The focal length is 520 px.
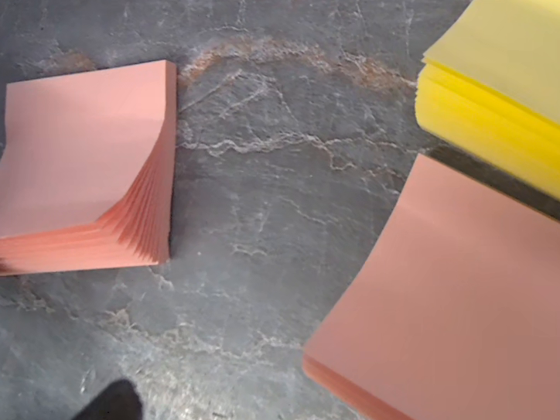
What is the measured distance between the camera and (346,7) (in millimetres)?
197

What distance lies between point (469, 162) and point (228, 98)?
0.099m

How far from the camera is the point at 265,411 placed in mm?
196

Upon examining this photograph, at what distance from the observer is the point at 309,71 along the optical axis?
0.201 metres

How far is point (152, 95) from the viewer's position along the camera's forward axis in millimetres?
222

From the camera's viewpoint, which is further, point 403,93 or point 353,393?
point 403,93

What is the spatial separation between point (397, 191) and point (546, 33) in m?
0.071

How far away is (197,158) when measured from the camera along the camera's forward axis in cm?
21.6

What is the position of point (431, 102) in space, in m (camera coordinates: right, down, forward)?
(0.048, -0.032, 0.155)

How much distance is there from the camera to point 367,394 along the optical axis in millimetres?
144

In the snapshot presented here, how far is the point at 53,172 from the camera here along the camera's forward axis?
0.229 m

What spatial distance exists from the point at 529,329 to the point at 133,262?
5.49 inches

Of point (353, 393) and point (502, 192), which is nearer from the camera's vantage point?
point (353, 393)

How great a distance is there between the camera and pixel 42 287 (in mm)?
237

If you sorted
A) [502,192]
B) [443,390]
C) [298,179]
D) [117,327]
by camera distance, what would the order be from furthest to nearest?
[117,327] > [298,179] > [502,192] > [443,390]

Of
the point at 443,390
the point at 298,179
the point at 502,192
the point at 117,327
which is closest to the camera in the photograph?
the point at 443,390

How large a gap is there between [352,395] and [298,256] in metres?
0.058

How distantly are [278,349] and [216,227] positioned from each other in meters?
0.048

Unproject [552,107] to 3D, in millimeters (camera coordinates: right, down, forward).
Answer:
(77, -27, 135)

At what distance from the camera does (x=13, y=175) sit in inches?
9.36

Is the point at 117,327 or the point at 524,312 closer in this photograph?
the point at 524,312

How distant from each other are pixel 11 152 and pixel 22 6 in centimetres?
6.9

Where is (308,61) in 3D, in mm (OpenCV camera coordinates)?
(12, -55, 201)
